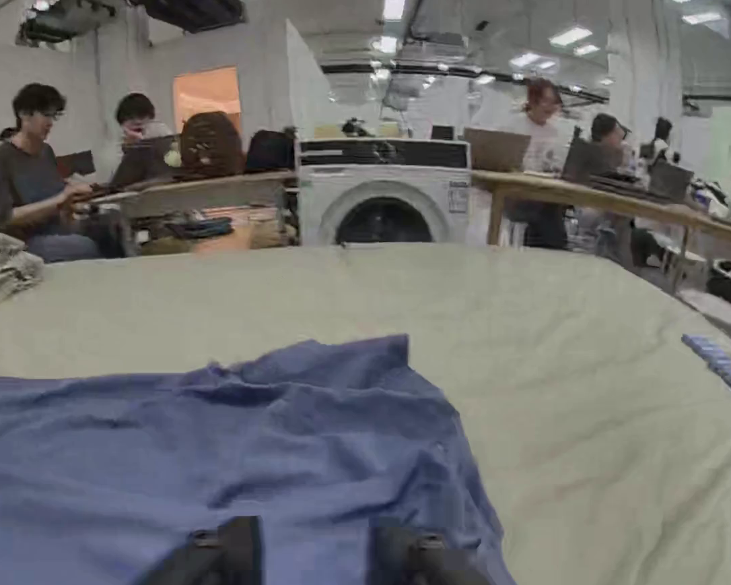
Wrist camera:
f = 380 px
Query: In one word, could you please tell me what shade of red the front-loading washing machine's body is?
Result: White
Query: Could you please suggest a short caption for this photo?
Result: Blue fabric on a cloth-covered table
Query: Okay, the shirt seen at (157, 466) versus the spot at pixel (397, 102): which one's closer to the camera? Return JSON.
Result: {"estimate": "shirt seen at (157, 466)"}
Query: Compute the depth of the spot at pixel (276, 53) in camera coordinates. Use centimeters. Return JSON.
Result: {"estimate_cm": 527}
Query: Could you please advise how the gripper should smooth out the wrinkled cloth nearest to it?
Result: Gently pinch the cloth by an edge and pull it outward slowly until the wrinkles flatten.
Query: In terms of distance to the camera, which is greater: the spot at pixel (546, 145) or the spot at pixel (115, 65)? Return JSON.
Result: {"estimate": "spot at pixel (115, 65)"}
